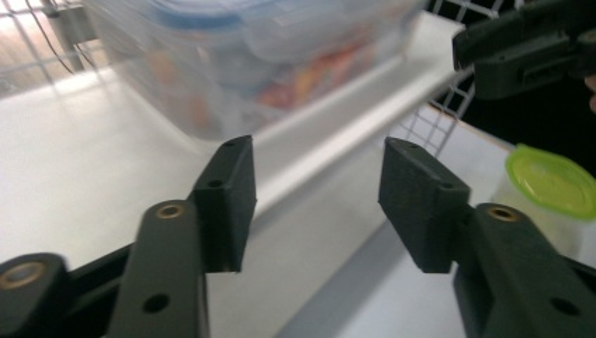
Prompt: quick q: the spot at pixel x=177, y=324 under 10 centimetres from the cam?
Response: Yep.

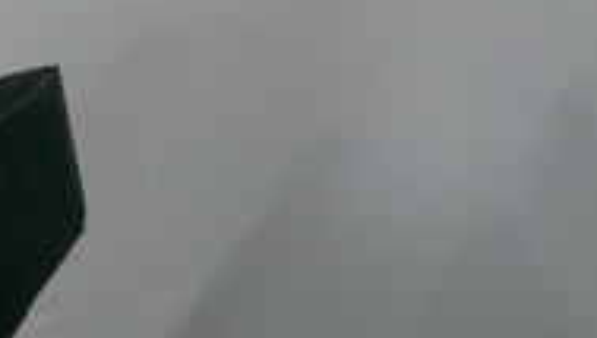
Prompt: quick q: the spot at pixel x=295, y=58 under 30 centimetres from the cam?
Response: Yep.

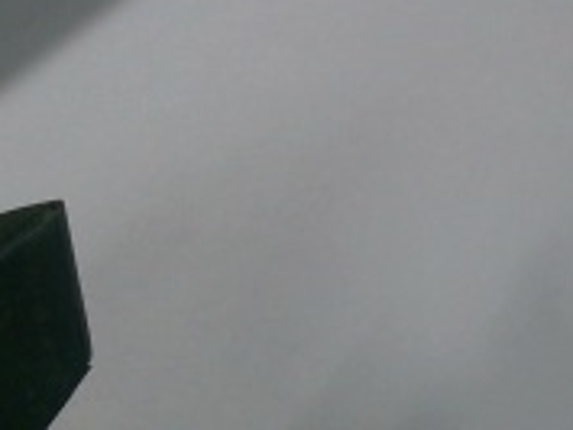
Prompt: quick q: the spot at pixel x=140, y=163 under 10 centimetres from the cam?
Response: Nope.

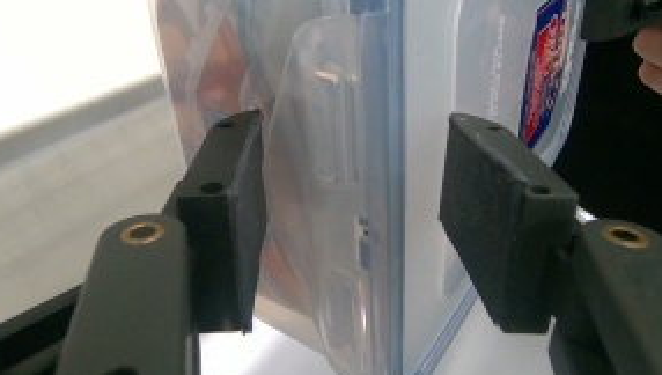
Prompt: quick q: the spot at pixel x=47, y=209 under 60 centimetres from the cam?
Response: Yep.

